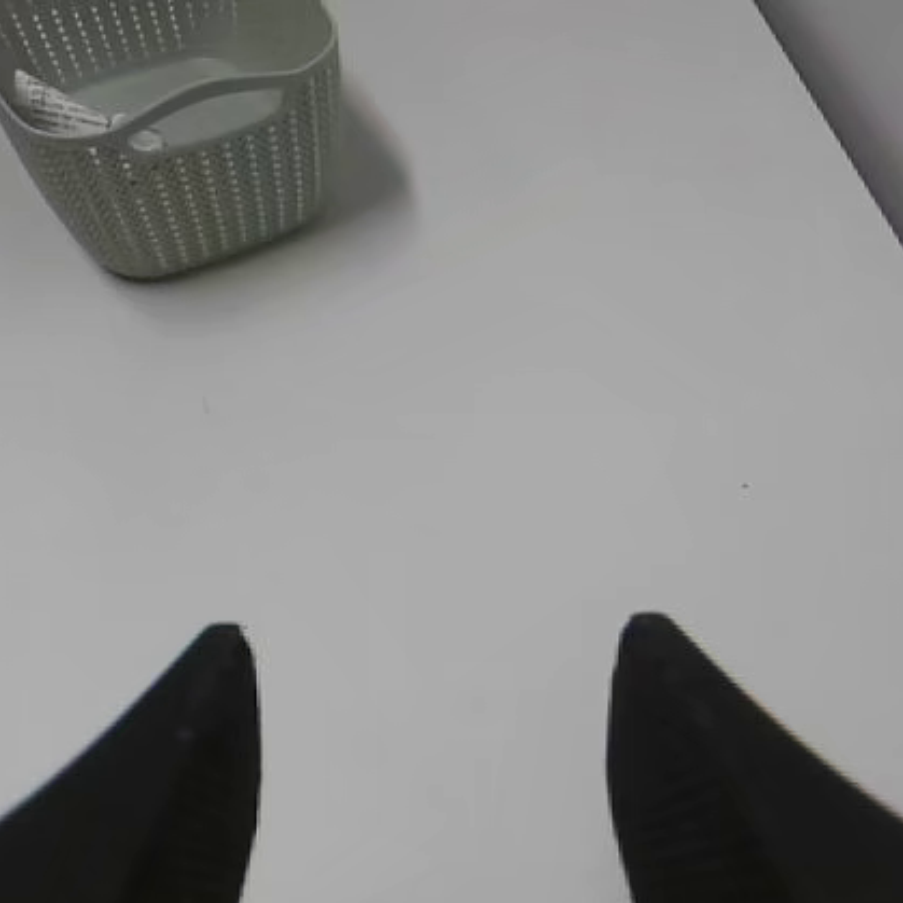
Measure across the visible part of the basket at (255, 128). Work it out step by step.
True span ~ 13.6 cm
Edges: (11, 139), (335, 139)
Span in pixels = 335 - 11 = 324 px
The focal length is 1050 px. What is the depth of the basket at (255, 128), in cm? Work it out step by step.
Depth = focal length * true span / span in pixels = 1050 * 13.6 / 324 = 44.1 cm
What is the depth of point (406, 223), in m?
0.516
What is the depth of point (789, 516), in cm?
40.3
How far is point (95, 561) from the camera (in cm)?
40.5
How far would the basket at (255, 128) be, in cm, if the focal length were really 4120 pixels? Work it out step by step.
Depth = focal length * true span / span in pixels = 4120 * 13.6 / 324 = 172.9 cm
